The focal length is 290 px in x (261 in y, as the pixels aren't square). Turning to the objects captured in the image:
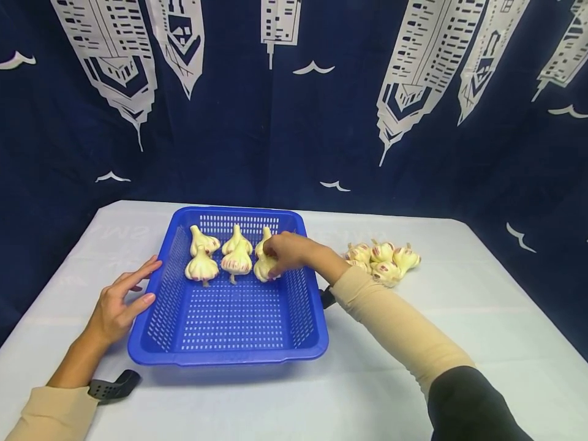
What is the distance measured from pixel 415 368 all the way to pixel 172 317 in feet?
1.214

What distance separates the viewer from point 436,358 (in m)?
0.332

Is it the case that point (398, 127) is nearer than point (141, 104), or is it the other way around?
point (141, 104)

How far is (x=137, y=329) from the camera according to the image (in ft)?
1.233

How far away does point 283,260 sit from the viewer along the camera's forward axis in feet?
1.645

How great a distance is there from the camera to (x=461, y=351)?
345mm

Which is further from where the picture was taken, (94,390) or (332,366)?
(332,366)

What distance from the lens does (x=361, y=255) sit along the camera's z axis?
0.641 metres

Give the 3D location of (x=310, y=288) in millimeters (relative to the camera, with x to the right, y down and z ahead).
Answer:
(27, 124, 479)

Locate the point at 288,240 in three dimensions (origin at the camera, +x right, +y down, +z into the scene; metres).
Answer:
(-0.010, 0.038, 0.502)

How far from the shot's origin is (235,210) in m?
0.620

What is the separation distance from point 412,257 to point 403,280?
6.0cm

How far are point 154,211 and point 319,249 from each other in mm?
509

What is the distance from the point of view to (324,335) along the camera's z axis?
16.32 inches

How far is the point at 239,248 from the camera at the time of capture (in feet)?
1.925

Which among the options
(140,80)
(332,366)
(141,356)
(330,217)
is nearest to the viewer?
(141,356)

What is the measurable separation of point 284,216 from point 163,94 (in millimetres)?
354

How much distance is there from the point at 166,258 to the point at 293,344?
27.0 centimetres

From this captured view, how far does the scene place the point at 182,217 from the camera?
580 mm

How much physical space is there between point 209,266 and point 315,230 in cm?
31.1

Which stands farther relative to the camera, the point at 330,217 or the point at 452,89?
the point at 330,217

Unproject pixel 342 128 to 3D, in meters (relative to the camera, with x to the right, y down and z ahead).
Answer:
(0.111, -0.232, 0.669)

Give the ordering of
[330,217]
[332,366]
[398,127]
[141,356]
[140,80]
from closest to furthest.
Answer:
[141,356], [332,366], [140,80], [398,127], [330,217]
